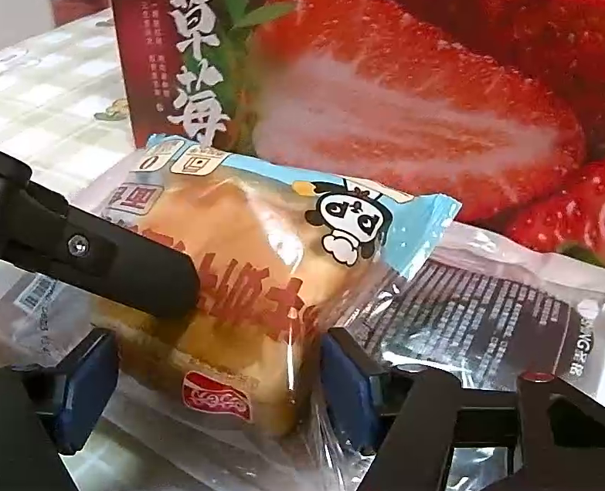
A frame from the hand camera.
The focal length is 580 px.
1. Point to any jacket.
not in view
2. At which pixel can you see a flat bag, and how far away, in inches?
(515, 323), 8in
